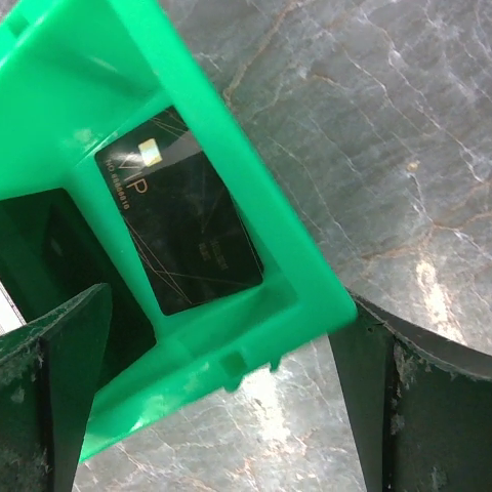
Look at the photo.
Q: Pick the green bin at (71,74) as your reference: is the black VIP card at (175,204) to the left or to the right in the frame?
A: right
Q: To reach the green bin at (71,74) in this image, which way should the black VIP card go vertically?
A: up
